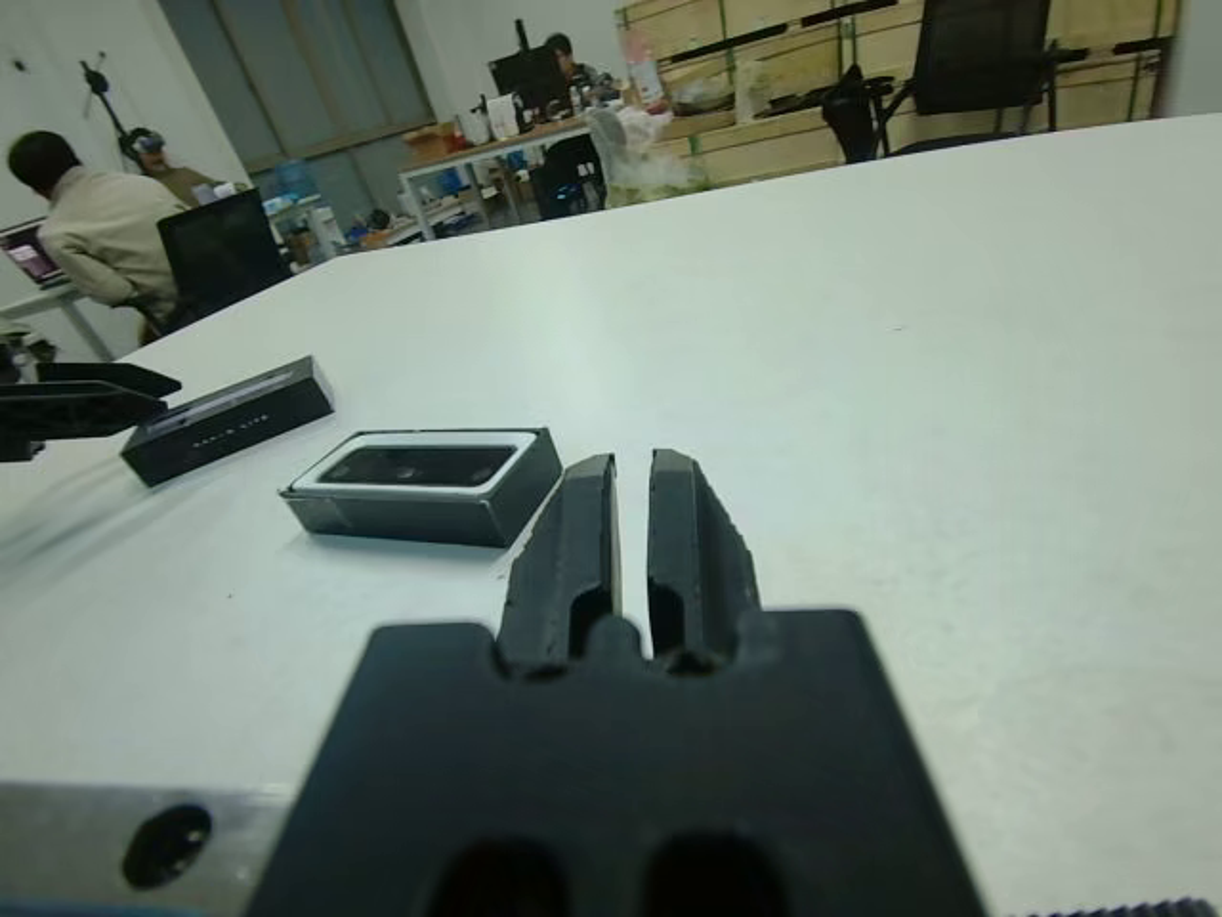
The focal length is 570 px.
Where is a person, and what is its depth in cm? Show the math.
Location: (96, 218)
Edge pixels: (69, 274), (117, 174)
Size in pixels = √((117 - 69)² + (274 - 174)²) = 111 px
Real size ≈ 37.1 cm
Distance = focal length · real size / size in pixels = 570 · 37.1 / 111 = 190.5 cm
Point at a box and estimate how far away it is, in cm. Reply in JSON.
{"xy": [421, 499], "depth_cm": 20.4}
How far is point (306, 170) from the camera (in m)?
3.608
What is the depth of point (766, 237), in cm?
43.9
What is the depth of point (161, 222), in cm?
169.7
